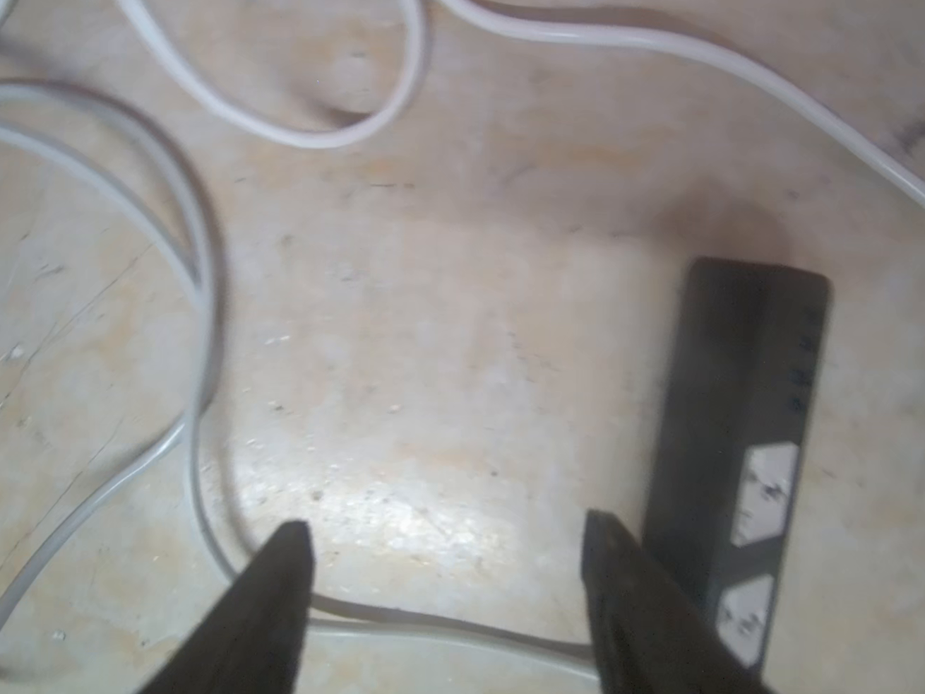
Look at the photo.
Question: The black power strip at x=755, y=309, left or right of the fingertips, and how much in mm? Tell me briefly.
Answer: 115 mm to the right, approximately.

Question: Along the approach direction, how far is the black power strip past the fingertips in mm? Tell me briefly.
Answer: Something like 94 mm.

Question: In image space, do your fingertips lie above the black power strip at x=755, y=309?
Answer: No.

